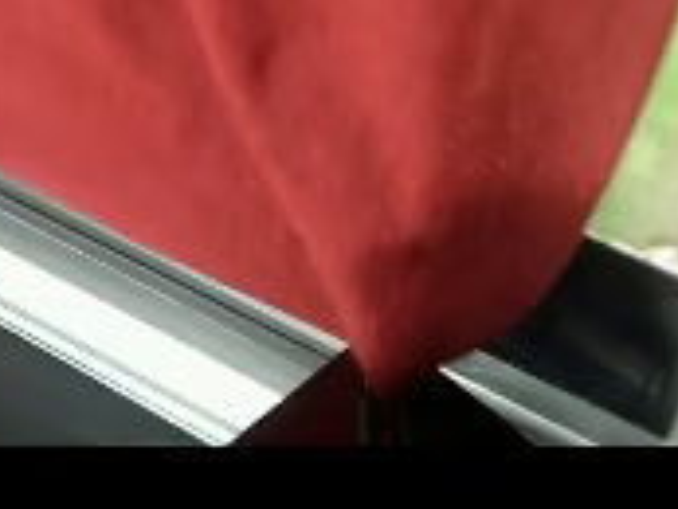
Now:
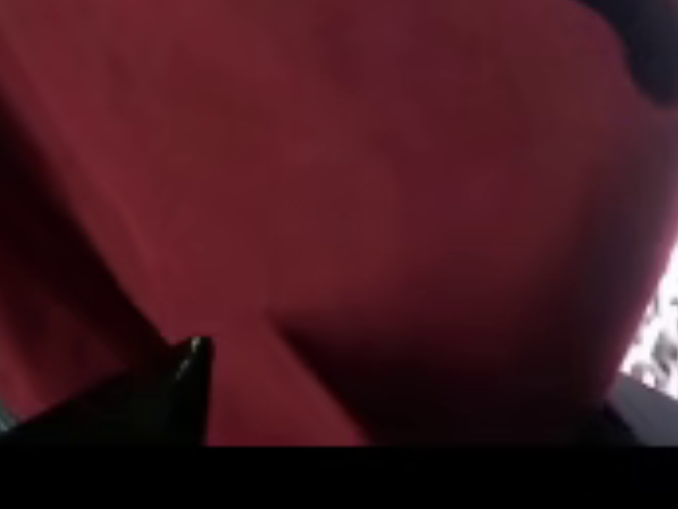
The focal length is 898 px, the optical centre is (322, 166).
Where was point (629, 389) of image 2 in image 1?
on the gripper
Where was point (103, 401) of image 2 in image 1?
on the gripper
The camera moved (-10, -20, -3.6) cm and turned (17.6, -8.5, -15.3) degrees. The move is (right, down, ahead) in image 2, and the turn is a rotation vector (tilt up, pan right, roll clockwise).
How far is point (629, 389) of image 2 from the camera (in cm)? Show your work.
In image 1: it moves with the camera, so can't triangulate
Estimated depth ≈ 16.2 cm
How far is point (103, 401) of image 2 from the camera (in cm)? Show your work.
In image 1: it moves with the camera, so can't triangulate
Estimated depth ≈ 15.4 cm
